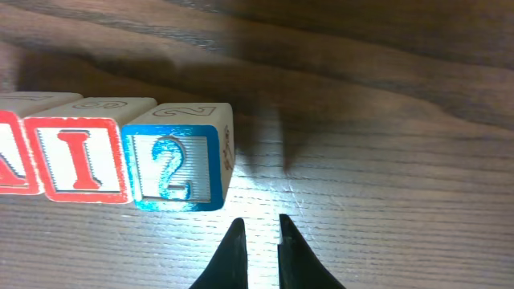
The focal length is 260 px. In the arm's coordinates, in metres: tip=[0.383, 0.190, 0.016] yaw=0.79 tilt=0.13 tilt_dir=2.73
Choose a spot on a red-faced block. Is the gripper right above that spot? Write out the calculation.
Red-faced block: at (20, 103)
Where the gripper would land: (257, 203)
Gap right in the picture ~ -0.076 m
Gap up in the picture ~ 0.048 m
Picture right, in the arm's axes = (cos(yaw), sin(yaw)) = (cos(0.79), sin(0.79)) = (0.704, 0.710)
Picture up, in the arm's axes = (-sin(yaw), cos(yaw)) = (-0.710, 0.704)
Move = gap right * picture right + gap up * picture up = -0.076 * (0.704, 0.710) + 0.048 * (-0.710, 0.704) = (-0.088, -0.020) m
New position = tip + move = (0.383, 0.190) + (-0.088, -0.020) = (0.295, 0.170) m
Distance to move = sqrt((-0.088)**2 + (-0.020)**2) = 0.090 m
Lined up (within 0.02 m)? 0.090 >= 0.02, so no
